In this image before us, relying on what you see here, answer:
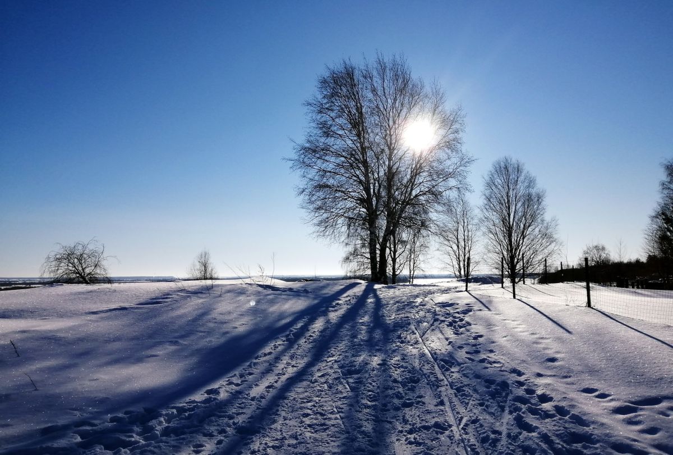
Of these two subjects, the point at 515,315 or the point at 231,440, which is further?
the point at 515,315

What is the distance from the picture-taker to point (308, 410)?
4371mm

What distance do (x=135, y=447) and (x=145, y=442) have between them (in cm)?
11

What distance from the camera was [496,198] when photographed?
28.2m

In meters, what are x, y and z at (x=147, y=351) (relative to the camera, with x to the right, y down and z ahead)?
(-3.26, 2.13, 5.76)

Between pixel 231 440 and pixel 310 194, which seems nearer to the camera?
pixel 231 440

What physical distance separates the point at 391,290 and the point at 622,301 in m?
8.35

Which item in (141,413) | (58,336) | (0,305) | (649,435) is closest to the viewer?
(649,435)

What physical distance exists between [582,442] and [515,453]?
727 mm

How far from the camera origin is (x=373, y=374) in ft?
17.7

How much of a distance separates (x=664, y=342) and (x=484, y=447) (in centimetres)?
427

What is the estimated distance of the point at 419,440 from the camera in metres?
3.69

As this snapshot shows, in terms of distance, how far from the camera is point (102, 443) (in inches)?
138

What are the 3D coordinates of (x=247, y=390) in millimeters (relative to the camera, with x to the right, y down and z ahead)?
(-1320, 2411, 4973)

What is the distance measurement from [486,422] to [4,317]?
8.26m

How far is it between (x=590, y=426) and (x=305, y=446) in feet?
10.2

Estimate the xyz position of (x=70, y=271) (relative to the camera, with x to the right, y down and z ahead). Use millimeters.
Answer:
(-13469, 2233, 16984)

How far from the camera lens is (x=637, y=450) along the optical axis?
3.20 m

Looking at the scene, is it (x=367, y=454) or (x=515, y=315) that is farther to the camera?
(x=515, y=315)

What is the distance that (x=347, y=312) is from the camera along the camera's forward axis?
9.65 m

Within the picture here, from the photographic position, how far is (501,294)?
12.0 metres

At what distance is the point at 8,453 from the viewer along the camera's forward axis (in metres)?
3.14

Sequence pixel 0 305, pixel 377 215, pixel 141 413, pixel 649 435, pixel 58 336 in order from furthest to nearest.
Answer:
pixel 377 215, pixel 0 305, pixel 58 336, pixel 141 413, pixel 649 435
